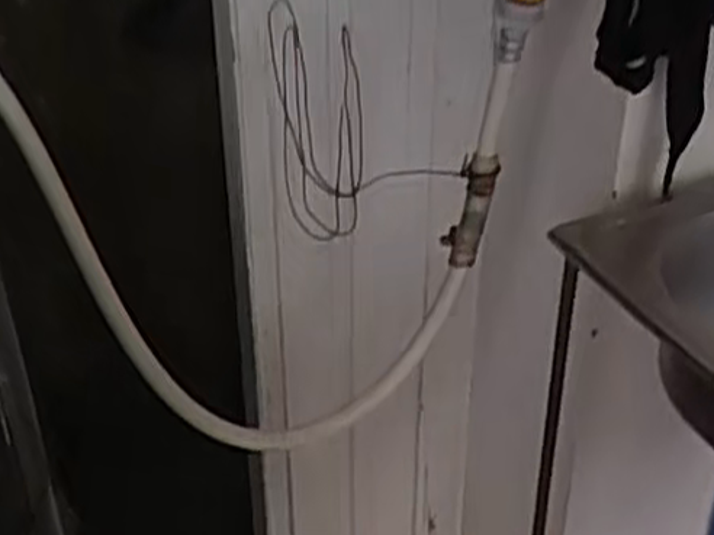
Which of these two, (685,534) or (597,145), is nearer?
(597,145)

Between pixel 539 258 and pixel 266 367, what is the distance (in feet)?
1.03

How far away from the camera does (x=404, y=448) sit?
123.1 centimetres

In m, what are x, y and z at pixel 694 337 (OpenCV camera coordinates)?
(0.230, 0.048, 0.759)

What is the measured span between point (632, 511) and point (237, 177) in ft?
1.87

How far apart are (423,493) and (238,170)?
0.55 m

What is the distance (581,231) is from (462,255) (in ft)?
0.33

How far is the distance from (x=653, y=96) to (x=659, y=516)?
53.6 cm

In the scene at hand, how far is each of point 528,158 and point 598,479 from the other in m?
0.37

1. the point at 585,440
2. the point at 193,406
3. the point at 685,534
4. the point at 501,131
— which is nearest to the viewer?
the point at 193,406

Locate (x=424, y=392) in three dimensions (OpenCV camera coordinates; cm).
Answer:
(7.2, 13.5, 116.8)

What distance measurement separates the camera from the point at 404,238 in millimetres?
931

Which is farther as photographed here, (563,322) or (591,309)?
(591,309)

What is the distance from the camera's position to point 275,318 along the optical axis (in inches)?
43.31

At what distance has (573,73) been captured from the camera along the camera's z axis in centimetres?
89.3

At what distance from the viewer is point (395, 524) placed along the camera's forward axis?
1.31m

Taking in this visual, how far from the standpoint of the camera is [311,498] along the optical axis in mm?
1240

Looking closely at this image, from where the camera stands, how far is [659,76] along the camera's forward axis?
803mm

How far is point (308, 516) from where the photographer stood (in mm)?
1255

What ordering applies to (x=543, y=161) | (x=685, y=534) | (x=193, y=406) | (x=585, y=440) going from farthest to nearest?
(x=685, y=534), (x=585, y=440), (x=543, y=161), (x=193, y=406)

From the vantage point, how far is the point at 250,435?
0.81 metres

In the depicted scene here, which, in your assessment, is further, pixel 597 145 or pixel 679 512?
pixel 679 512

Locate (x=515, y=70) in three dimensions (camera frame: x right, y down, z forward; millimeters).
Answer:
(116, -144, 808)
